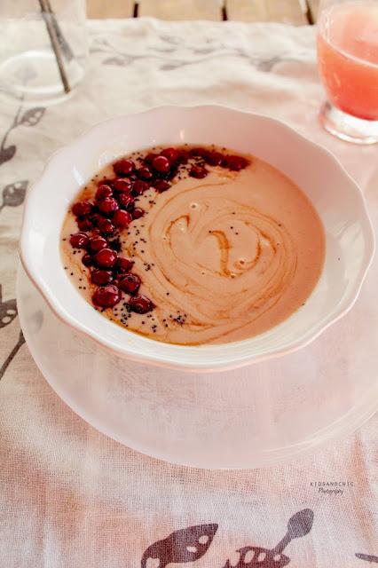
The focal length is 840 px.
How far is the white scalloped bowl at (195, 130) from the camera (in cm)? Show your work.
Endpoints: (19, 239), (373, 236)
True size ≈ 17.9 cm
Size in the image = √((373 - 19)² + (239 - 236)²) = 354 px
Distance = focal length × true size / size in the image = 840 × 17.9 / 354 = 42.5 cm
